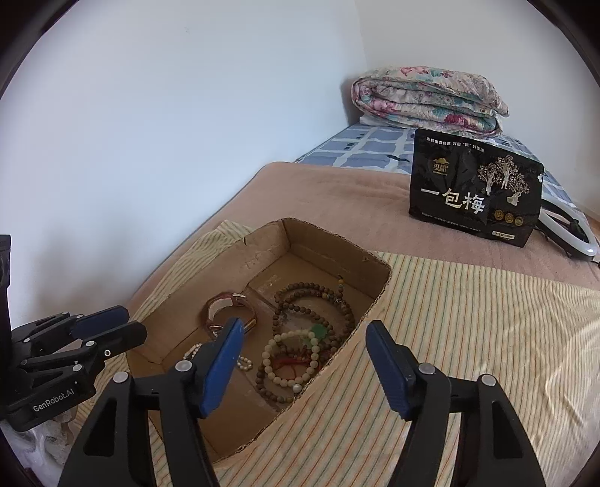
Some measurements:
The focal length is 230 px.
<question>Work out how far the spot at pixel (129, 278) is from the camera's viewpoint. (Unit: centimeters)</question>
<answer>34.2</answer>
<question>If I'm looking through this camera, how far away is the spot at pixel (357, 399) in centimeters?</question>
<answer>18.1</answer>
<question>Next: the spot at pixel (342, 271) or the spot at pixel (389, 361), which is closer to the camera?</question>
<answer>spot at pixel (389, 361)</answer>
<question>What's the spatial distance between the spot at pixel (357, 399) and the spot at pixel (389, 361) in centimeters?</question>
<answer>13.9</answer>
